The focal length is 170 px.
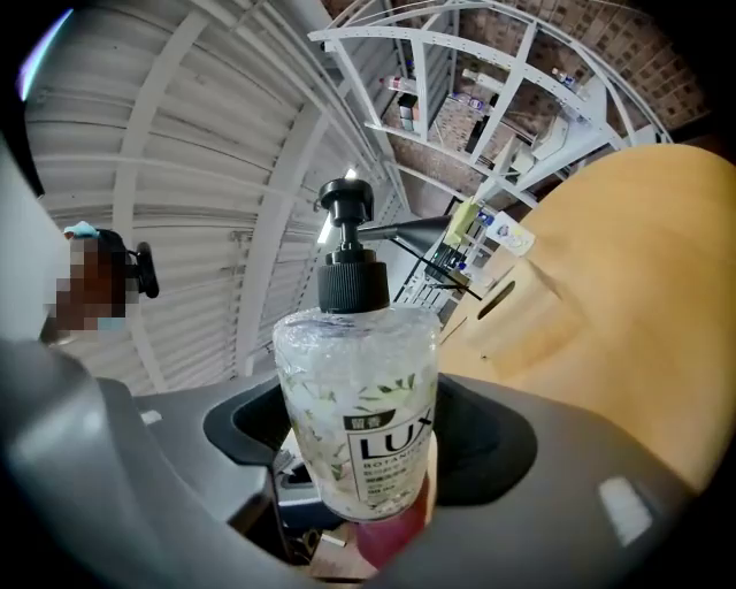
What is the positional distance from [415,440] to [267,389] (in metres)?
0.077

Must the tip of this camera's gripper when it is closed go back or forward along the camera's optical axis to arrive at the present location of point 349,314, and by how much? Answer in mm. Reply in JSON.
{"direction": "back", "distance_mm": 29}

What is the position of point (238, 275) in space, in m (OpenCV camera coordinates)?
(-1.645, -0.163, 1.959)

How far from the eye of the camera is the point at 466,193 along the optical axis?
255.2 centimetres

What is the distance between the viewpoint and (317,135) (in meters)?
1.422

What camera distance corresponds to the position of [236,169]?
4.007 feet

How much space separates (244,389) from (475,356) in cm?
54.0

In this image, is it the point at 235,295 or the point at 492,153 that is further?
the point at 235,295

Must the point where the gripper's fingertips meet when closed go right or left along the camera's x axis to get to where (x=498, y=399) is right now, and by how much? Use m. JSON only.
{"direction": "right", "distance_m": 0.066}

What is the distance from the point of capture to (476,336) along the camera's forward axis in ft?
1.210

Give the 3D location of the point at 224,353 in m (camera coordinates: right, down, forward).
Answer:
(-2.339, 1.093, 2.322)

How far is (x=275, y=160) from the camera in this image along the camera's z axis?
151.9cm

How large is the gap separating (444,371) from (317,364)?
24.52 inches

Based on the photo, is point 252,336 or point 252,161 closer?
point 252,161

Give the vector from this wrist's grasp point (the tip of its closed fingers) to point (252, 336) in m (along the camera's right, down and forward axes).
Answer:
(-1.689, 0.673, 2.183)

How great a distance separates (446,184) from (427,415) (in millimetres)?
3525

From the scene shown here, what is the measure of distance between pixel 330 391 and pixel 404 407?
0.104ft

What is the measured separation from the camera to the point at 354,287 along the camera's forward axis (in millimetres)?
77

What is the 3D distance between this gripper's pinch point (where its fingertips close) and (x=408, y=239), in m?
0.446

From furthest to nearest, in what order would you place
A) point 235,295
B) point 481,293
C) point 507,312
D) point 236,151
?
point 235,295, point 236,151, point 481,293, point 507,312

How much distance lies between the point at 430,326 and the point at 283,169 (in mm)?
2099

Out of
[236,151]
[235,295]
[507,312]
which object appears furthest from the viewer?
[235,295]

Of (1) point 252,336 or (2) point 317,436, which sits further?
(1) point 252,336

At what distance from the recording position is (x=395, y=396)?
0.205 feet

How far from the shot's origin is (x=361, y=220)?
0.302 ft

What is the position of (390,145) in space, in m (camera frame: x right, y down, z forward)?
(0.401, -2.304, 2.330)

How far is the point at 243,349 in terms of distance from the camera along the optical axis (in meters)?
2.432
